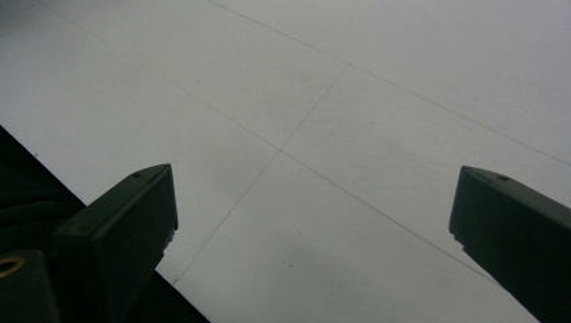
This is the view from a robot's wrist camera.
[request] How far does the camera sit from point (333, 232)?
[reply] roughly 0.18m
[request] How far does the camera sit from point (315, 49)?
[reply] roughly 0.24m
[request] How far does the camera sit from point (407, 121)?
[reply] roughly 0.21m
[request] How far does the camera sit from point (400, 191)?
[reply] roughly 0.19m
[request] How far does the camera sit from point (345, 287)?
[reply] roughly 0.17m
